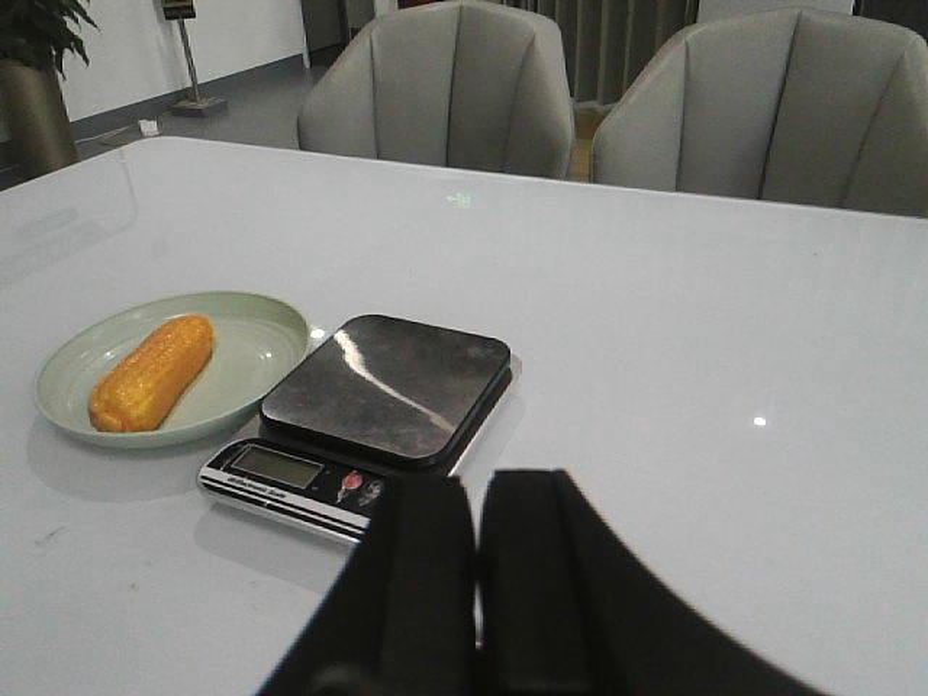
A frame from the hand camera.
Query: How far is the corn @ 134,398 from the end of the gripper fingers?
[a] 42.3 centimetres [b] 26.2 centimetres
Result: a
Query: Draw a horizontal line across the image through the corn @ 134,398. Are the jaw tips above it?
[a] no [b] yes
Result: a
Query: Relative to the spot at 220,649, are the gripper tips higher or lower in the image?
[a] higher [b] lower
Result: a
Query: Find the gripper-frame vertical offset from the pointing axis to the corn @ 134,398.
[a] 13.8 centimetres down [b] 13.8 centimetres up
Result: a
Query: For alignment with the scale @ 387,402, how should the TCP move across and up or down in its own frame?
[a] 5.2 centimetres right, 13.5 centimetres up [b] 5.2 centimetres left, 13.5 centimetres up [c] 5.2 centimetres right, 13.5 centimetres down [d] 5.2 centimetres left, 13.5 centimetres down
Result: d
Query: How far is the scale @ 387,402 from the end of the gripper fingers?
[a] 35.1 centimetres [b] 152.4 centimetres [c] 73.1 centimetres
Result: a
